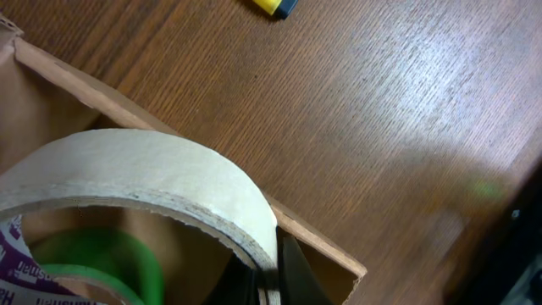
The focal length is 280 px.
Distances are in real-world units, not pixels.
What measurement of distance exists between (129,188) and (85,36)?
0.475 feet

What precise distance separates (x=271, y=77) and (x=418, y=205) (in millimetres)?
156

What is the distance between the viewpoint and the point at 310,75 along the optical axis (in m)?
0.186

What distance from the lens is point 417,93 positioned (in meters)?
0.203

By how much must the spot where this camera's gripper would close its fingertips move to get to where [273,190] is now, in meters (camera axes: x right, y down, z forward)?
(0.002, -0.008, 0.101)

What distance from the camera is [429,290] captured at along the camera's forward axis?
0.241 metres

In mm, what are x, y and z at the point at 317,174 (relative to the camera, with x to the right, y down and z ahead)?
(33, 15, 200)

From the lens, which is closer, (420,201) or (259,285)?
(259,285)

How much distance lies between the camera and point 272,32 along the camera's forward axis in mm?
176

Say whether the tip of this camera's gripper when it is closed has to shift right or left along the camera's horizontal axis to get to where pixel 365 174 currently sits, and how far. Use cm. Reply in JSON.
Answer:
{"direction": "right", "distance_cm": 7.1}

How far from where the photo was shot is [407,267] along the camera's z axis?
23.1 cm

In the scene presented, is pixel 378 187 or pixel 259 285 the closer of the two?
pixel 259 285

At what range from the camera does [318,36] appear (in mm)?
182

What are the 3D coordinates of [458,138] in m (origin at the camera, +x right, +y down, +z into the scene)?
(0.148, -0.012, 0.217)

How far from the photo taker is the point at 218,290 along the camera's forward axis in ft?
0.195

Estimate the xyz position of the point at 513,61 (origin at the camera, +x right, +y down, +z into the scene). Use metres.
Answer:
(0.189, -0.072, 0.213)

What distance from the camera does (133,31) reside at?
0.529 feet

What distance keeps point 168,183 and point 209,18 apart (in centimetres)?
13.7

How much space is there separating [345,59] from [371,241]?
0.142 m

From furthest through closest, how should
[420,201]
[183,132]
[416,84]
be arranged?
[420,201] → [416,84] → [183,132]

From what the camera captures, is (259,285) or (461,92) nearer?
(259,285)

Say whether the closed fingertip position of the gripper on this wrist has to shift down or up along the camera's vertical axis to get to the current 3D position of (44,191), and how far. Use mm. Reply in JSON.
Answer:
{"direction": "up", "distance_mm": 25}

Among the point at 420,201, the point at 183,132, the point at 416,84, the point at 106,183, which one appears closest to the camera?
the point at 106,183

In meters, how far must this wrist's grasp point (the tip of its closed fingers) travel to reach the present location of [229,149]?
0.101

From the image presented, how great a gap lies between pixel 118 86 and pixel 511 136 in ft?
0.981

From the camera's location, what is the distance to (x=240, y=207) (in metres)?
0.074
